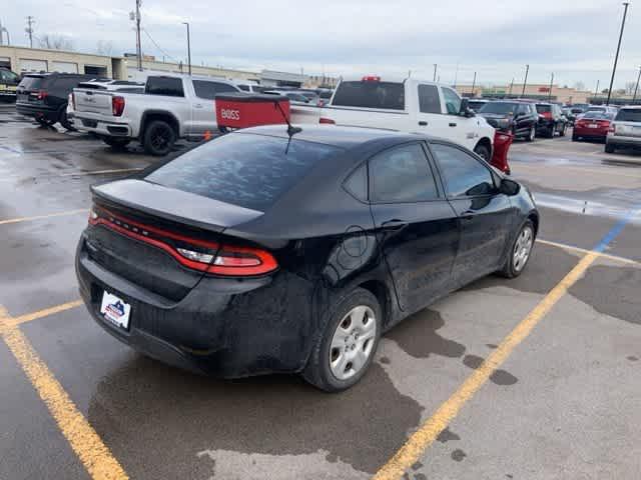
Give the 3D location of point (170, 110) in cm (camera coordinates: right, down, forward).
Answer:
(-350, -303, 1203)

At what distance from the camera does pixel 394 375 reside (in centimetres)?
338

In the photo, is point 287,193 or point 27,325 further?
point 27,325

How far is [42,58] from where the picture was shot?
51.4m

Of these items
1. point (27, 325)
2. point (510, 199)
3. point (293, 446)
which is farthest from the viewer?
point (510, 199)

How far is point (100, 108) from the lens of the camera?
11492 mm

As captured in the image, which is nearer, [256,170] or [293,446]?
[293,446]

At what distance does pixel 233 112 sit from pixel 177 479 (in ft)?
26.8

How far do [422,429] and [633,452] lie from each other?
1096mm

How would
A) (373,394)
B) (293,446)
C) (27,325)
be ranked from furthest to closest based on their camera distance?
(27,325) → (373,394) → (293,446)

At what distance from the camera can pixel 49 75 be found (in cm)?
1620

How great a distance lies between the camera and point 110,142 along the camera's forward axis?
13.2 meters

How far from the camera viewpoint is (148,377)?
3.23 metres

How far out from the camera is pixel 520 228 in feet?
16.4

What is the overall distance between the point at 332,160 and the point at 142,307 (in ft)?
4.52

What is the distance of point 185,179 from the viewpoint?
10.6ft

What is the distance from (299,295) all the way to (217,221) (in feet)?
1.87

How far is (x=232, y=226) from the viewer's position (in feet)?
8.28

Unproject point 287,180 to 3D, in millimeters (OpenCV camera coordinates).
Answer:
(-189, -346, 2986)

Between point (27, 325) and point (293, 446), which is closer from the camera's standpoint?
point (293, 446)

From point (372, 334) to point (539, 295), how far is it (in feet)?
7.84

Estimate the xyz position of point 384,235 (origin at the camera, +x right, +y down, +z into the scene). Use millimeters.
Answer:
(391, -28, 3160)

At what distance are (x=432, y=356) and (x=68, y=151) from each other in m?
11.6
